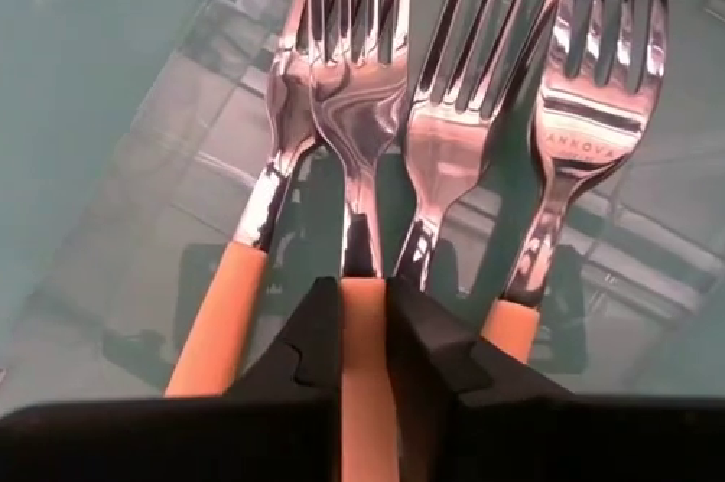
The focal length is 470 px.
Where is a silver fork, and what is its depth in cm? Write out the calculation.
Pixel: (451, 134)
Edge pixels: (410, 109), (493, 136)
Apparent size = sqrt((493 - 410)^2 + (136 - 109)^2) = 87 px
True size ≈ 1.9 cm
Depth = focal length * true size / apparent size = 470 * 1.9 / 87 = 10.3 cm
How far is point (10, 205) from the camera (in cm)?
12.7
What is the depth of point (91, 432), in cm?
3.5
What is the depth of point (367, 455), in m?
0.098
